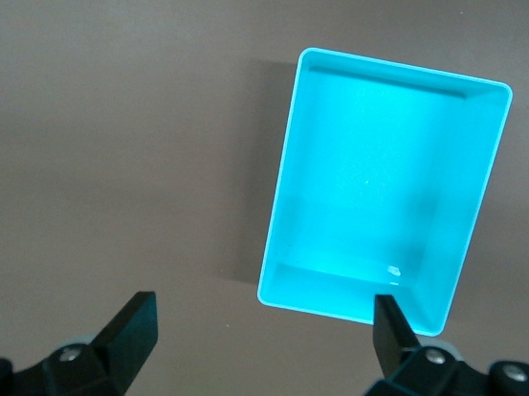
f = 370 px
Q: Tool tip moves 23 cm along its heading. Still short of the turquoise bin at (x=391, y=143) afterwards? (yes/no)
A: Yes.
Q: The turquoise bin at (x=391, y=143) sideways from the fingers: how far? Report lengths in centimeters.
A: 15.4 cm to the right.
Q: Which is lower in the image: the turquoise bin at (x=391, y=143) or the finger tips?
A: The finger tips.
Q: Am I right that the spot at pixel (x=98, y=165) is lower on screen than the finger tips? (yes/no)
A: No.
